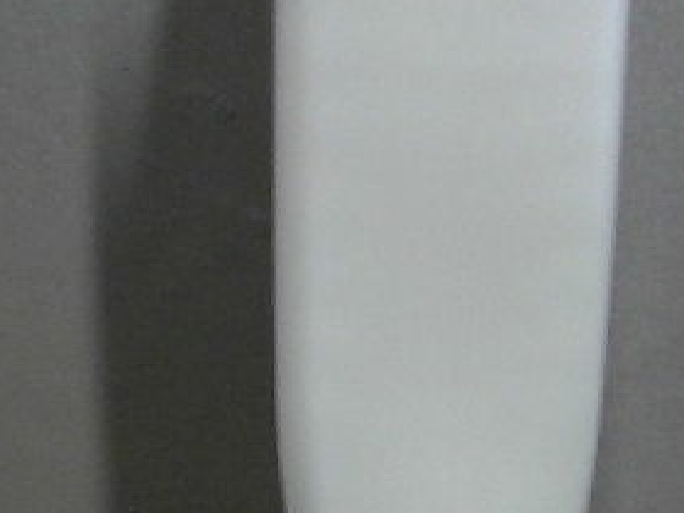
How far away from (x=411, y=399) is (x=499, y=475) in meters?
0.012

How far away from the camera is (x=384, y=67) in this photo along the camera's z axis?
0.113m

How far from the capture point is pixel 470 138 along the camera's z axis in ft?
0.371

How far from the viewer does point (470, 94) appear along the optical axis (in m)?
0.113

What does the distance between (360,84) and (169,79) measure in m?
0.099

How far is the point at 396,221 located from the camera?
0.368 feet

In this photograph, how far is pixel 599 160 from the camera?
0.378ft

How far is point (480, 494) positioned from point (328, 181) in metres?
0.035

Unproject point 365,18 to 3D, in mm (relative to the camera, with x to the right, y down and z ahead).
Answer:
(2, -23, 113)

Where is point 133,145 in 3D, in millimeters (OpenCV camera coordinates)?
(-37, -20, 204)

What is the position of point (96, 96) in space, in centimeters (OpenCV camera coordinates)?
(-4.4, -2.8, 20.4)

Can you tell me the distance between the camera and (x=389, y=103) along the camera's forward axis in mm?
113

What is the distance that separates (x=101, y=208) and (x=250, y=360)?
38mm

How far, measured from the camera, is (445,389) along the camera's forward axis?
112mm

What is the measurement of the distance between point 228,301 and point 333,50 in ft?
0.317

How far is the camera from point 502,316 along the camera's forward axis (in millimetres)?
113

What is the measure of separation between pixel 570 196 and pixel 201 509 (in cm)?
11.1

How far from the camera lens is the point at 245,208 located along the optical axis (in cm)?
20.4
